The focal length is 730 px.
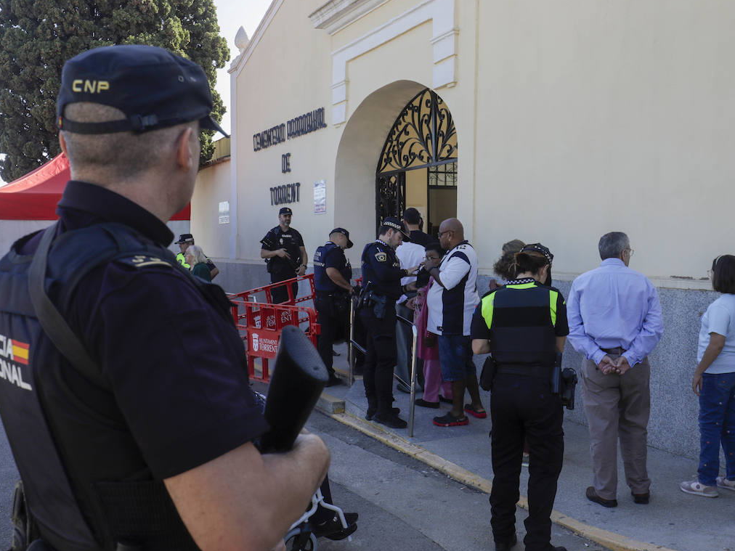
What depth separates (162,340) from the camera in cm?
115

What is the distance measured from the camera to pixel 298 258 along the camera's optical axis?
11049mm

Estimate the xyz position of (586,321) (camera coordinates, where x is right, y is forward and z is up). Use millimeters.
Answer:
(1492, 4910, -317)

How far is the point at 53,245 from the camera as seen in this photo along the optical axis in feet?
4.31

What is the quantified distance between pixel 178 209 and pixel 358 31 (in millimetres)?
9670

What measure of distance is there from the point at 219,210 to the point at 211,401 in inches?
606

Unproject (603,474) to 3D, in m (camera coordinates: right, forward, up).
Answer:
(1.57, 4.79, -1.32)

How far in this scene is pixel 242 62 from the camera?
14.9 m

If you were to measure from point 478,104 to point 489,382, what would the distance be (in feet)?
15.4

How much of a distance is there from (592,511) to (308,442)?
12.9ft

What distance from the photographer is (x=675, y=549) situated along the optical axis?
4041 mm

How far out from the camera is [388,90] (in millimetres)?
10099

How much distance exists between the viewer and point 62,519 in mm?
1359

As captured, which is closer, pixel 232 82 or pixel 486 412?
pixel 486 412

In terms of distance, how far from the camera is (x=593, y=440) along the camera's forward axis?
191 inches

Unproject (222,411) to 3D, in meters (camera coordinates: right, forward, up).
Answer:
(-0.23, 1.16, -0.21)

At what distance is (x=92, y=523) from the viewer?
4.27ft

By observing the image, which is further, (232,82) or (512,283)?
(232,82)

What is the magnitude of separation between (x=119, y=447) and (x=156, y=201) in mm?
460

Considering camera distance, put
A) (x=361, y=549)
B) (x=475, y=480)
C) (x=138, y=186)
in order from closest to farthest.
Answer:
1. (x=138, y=186)
2. (x=361, y=549)
3. (x=475, y=480)

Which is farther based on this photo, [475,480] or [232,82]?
[232,82]

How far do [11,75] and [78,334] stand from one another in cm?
1902

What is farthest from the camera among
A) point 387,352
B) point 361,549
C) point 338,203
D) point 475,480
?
point 338,203
